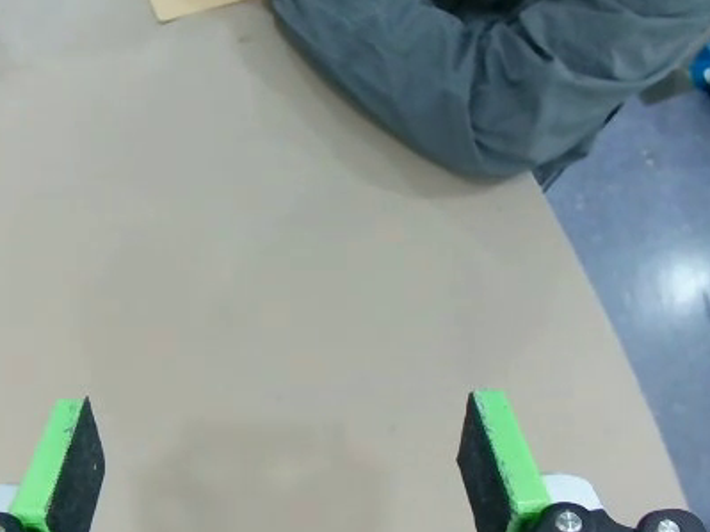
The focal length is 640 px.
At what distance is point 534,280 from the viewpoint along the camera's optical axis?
51.8 cm

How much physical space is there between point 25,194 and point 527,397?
0.420m

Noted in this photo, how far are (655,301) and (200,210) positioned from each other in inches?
57.28

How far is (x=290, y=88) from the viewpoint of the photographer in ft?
1.750

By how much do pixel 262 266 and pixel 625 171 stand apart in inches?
59.71

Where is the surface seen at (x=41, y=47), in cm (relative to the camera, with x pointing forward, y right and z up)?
(50.2, -27.5, 19.3)

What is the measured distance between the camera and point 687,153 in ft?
5.891

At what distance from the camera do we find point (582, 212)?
1.640m

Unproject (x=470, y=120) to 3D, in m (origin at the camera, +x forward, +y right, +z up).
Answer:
(0.473, 0.088, 0.108)

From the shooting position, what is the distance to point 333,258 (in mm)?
489

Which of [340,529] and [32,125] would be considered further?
[32,125]

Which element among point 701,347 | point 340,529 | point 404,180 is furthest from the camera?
point 701,347

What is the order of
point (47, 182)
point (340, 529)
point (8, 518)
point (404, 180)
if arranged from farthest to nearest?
point (404, 180)
point (47, 182)
point (340, 529)
point (8, 518)

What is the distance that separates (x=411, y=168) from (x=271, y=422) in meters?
0.235

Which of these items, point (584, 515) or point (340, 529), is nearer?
point (584, 515)

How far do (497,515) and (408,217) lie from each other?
1.354 feet

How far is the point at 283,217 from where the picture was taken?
1.616 ft

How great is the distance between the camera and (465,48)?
0.472 metres

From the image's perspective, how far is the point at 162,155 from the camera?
1.607ft

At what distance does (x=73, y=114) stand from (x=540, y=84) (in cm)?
36.9

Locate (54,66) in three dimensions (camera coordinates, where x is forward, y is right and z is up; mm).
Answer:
(497, -258, 171)

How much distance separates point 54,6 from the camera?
518mm
